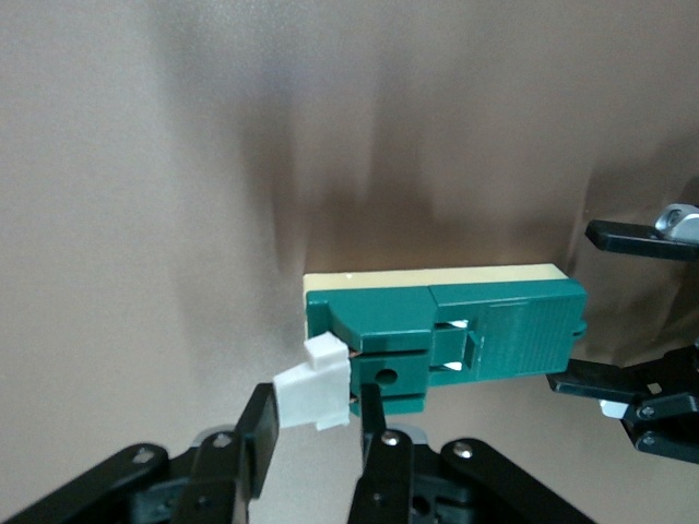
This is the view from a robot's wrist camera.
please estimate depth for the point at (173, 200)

0.168 m

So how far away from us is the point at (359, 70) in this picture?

0.156 m

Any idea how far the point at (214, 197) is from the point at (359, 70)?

0.075 m

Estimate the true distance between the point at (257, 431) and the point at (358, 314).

0.059 m

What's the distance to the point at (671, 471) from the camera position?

0.283 m

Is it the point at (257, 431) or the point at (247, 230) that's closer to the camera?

the point at (257, 431)

